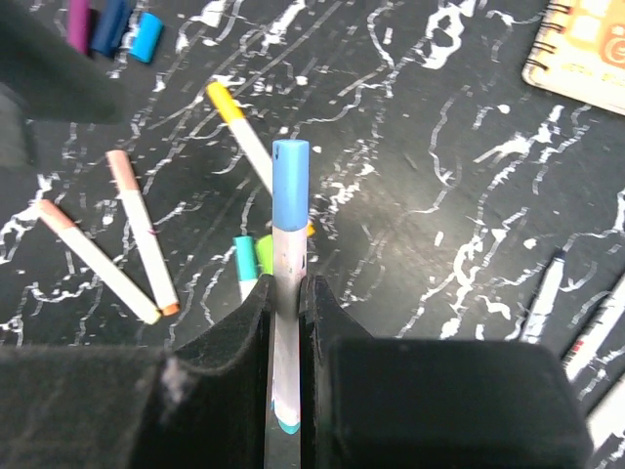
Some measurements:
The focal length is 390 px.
What's the distance to the spiral notebook from the camera position? 23.4 centimetres
Give the depth of the light-blue cap at (289,156) relative to the camera. 12.4 centimetres
Estimate the real-world distance between the green cap at (261,241) and the spiral notebook at (576,61). 22.8 centimetres
Ignore everything else; how wide is the light-blue cap at (289,156)? 1.2 centimetres
